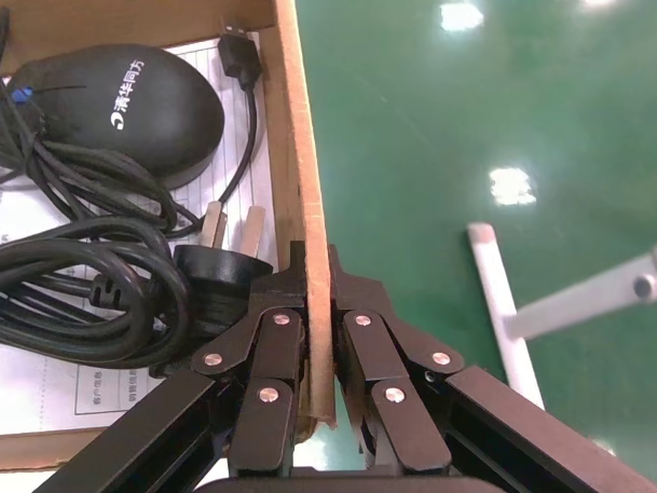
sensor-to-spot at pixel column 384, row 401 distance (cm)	9
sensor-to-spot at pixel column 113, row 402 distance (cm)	18
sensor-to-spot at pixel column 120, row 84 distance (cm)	20
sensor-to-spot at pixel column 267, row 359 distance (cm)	10
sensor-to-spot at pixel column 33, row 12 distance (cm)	23
